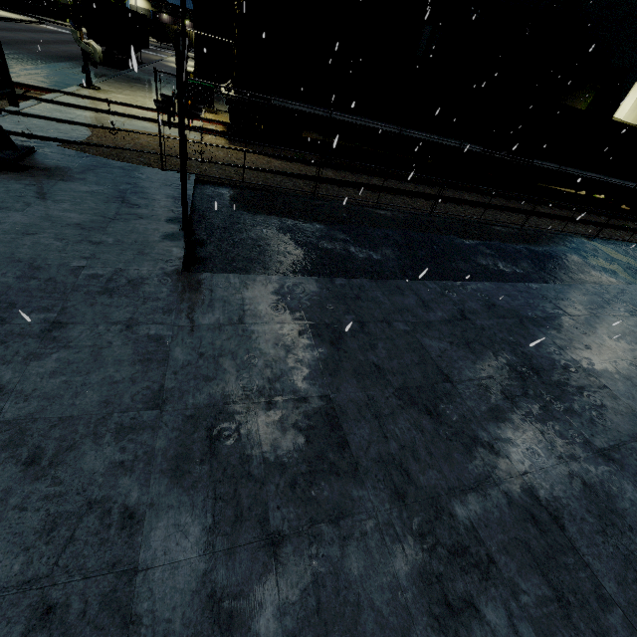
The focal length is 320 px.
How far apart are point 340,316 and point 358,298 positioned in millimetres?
689

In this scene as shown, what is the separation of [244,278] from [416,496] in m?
3.78

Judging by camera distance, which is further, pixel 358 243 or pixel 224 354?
pixel 358 243

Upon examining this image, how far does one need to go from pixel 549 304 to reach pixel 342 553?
6903 millimetres

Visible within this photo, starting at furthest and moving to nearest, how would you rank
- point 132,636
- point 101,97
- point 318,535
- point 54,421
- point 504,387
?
point 101,97 → point 504,387 → point 54,421 → point 318,535 → point 132,636

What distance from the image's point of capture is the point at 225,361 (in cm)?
367

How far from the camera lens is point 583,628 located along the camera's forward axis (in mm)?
2408

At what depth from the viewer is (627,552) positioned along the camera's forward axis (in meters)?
2.94

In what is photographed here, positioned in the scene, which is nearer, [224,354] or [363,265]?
[224,354]

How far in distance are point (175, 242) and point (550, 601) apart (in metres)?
6.34

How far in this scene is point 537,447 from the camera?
370 centimetres

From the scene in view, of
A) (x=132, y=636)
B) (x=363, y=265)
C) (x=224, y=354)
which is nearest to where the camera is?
(x=132, y=636)

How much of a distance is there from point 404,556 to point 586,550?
1.79 m

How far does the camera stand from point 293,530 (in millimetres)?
2494

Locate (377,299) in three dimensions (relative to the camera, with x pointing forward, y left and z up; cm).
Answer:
(550, -102, 33)

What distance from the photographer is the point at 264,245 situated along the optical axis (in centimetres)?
689

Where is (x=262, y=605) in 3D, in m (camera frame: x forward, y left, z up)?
(2.12, 0.37, -1.91)

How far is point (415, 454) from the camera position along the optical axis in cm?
327

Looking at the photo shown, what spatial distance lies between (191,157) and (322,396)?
8.74m

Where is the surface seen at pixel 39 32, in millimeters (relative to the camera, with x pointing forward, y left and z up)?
(32125, 28160, 28862)

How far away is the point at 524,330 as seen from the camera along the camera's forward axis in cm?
574

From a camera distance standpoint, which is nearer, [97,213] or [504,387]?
[504,387]

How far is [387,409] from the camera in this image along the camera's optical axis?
12.0ft
